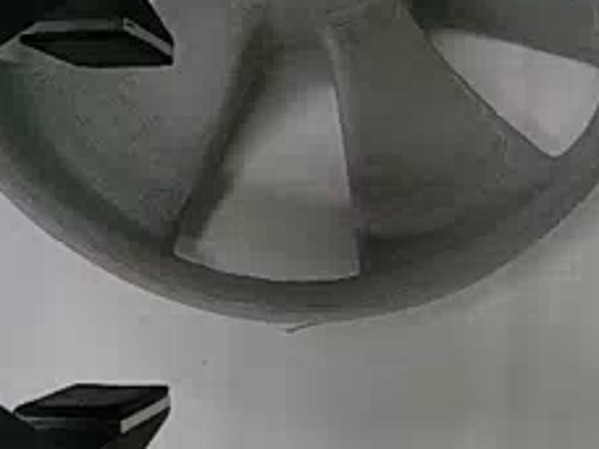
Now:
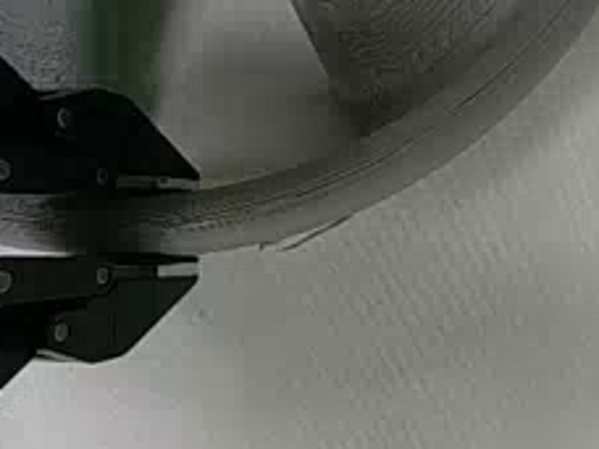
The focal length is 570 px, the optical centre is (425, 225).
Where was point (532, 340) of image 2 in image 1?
[441, 414]
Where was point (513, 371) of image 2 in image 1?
[424, 435]
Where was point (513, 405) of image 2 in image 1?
out of view
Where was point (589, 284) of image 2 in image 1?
[489, 379]
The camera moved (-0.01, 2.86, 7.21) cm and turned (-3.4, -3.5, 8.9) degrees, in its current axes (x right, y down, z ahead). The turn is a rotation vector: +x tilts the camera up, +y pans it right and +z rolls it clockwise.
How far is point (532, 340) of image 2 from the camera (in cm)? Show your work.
Match in image 1: (441, 414)
Lens distortion: small
Corrected for the turn = (441, 414) rotated by (3.4, 3.5, -8.9) degrees = (501, 371)
Shift in x = 501 - 532 = -31 px
Pixels from centre = 501 - 425 = 76 px
Depth = (focal length * move right - pixels from centre * move ahead) / shift = (570 * (-0.01) - 76 * 7.21) / (-31) = (-5.7 - 547.96) / (-31) = -553.66 / (-31) = 17.9 cm
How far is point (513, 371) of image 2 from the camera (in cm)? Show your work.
Match in image 1: (424, 435)
Lens distortion: small
Corrected for the turn = (424, 435) rotated by (3.4, 3.5, -8.9) degrees = (488, 393)
Shift in x = 488 - 513 = -25 px
Pixels from centre = 488 - 425 = 63 px
Depth = (focal length * move right - pixels from centre * move ahead) / shift = (570 * (-0.01) - 63 * 7.21) / (-25) = (-5.7 - 454.23) / (-25) = -459.93 / (-25) = 18.4 cm
